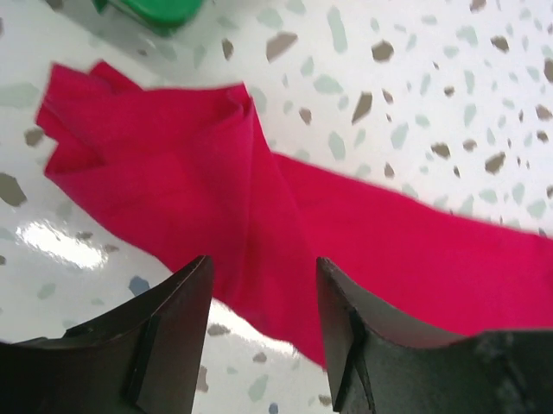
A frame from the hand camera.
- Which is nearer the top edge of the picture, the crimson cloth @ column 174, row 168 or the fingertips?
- The crimson cloth @ column 174, row 168.
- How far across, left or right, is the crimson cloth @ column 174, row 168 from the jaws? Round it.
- Left: 5 centimeters.
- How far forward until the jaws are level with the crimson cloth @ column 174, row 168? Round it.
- 7 centimeters.
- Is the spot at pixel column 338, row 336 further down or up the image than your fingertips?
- Down.
